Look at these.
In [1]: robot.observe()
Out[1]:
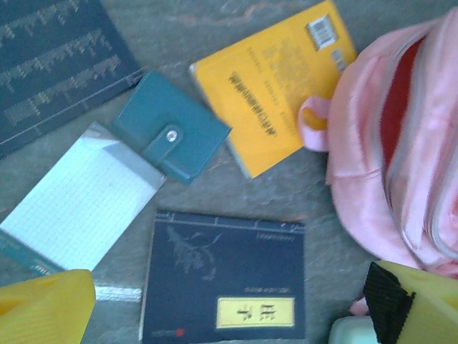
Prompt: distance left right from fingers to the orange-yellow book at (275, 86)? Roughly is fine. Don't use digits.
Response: five centimetres right

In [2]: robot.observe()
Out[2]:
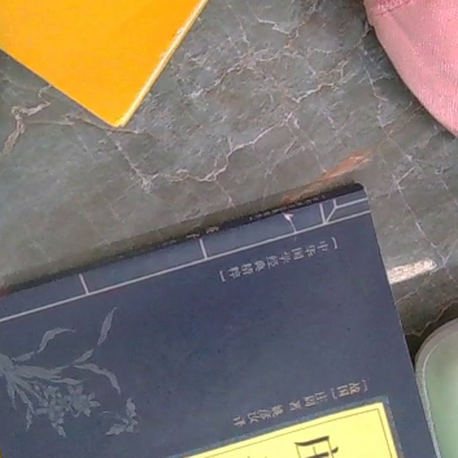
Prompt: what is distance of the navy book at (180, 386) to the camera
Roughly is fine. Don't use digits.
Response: twenty-one centimetres

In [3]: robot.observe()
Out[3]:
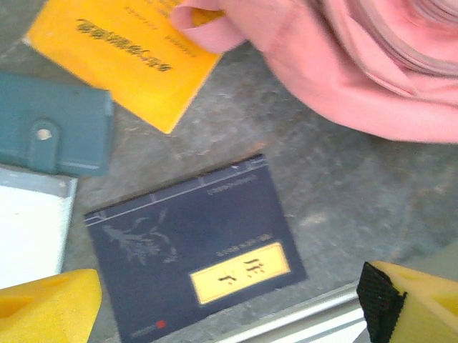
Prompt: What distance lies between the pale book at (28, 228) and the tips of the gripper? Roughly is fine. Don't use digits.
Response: twenty-four centimetres

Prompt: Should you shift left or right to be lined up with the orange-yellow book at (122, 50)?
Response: left

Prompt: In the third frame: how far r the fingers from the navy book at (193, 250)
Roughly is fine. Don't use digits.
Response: nineteen centimetres

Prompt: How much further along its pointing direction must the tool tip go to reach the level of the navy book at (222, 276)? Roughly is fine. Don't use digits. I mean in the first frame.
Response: sixteen centimetres

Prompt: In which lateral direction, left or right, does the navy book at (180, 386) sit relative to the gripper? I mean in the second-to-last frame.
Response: left

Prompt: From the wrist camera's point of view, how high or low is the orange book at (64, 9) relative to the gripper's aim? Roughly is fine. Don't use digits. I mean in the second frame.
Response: seven centimetres up

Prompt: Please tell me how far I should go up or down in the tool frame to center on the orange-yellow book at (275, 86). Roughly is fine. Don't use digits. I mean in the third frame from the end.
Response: two centimetres up

